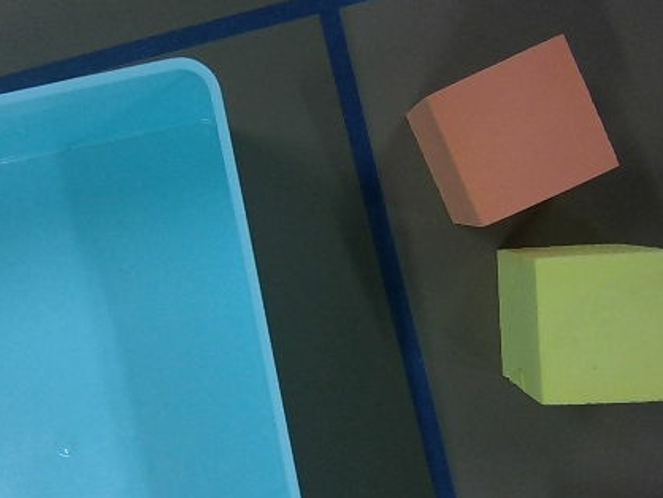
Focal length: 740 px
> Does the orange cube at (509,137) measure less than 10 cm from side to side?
Yes.
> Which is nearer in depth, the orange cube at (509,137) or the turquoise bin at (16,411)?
The orange cube.
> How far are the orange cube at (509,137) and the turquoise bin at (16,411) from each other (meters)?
0.274 m.
